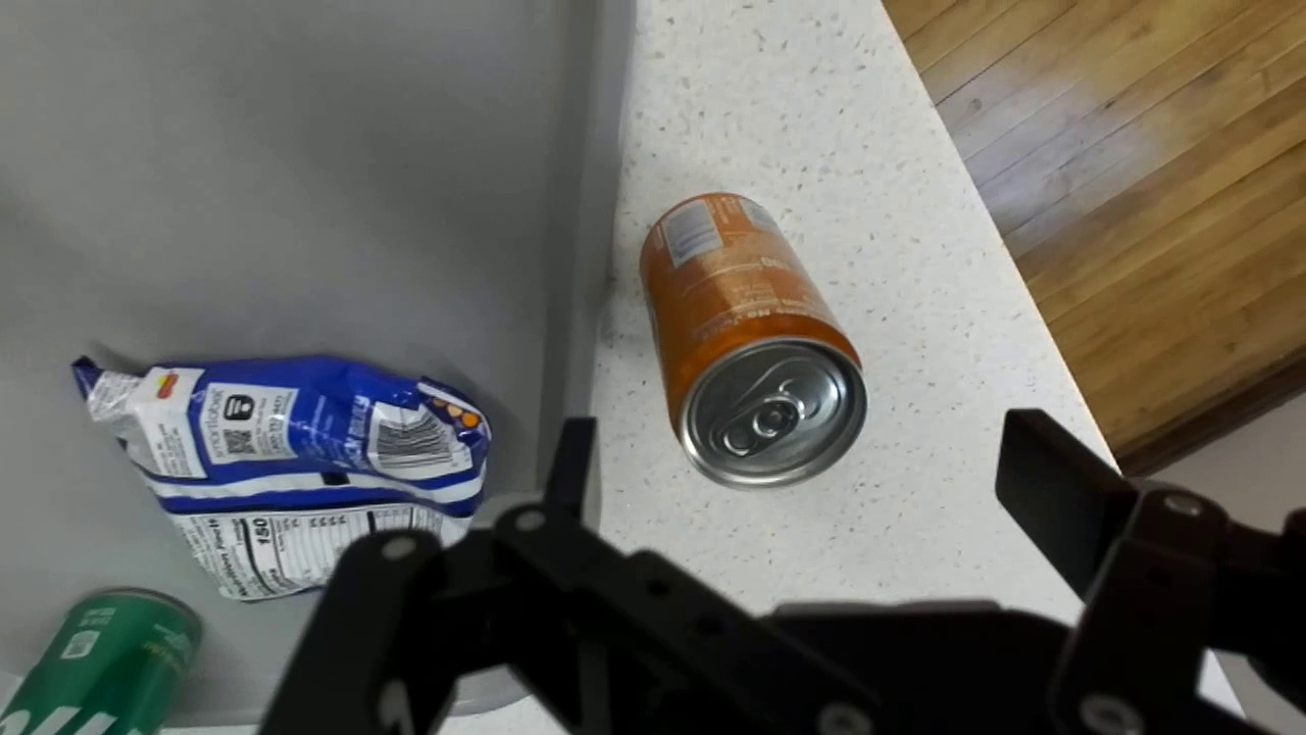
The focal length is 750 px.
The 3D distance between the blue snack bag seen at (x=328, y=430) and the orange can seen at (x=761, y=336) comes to 16.1 centimetres.
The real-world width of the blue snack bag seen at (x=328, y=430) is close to 12.4 centimetres.
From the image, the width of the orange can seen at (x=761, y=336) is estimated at 5.1 centimetres.
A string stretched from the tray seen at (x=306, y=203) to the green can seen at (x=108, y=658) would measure 21.9 centimetres.
